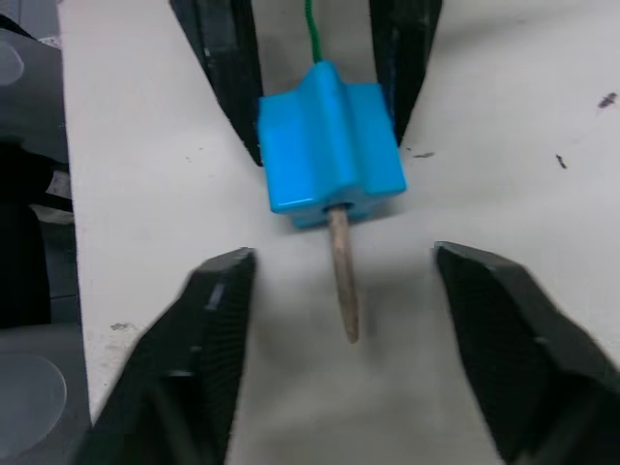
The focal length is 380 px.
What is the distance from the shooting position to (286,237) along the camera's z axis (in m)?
0.105

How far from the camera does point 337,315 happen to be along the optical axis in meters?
0.099

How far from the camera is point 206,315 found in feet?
0.228

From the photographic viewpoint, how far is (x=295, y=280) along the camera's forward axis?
101mm

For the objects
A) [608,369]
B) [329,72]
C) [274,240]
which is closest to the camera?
[608,369]

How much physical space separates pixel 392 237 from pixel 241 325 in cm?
4.6

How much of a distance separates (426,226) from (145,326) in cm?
8.0

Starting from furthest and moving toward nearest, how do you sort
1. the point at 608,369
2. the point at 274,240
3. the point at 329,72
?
the point at 274,240 > the point at 329,72 > the point at 608,369

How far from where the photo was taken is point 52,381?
22.1cm

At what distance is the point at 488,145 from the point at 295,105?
0.060 meters

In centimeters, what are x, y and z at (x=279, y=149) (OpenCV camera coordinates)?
(-0.7, -1.8, 8.8)

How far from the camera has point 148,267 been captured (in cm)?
10.3

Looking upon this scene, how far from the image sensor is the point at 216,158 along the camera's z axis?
111 millimetres

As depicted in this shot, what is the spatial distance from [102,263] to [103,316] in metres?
0.015

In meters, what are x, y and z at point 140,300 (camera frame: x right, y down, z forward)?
(-0.045, 0.019, 0.101)

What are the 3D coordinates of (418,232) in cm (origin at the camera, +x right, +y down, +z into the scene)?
(3.0, 0.1, 10.4)

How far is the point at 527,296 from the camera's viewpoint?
6.9cm

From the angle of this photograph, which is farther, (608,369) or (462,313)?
(462,313)

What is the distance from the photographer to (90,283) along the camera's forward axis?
0.334 ft

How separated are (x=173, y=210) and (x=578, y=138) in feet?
0.397

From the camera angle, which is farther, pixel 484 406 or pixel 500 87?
pixel 500 87

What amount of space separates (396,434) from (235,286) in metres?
0.053

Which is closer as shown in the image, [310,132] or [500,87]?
[310,132]
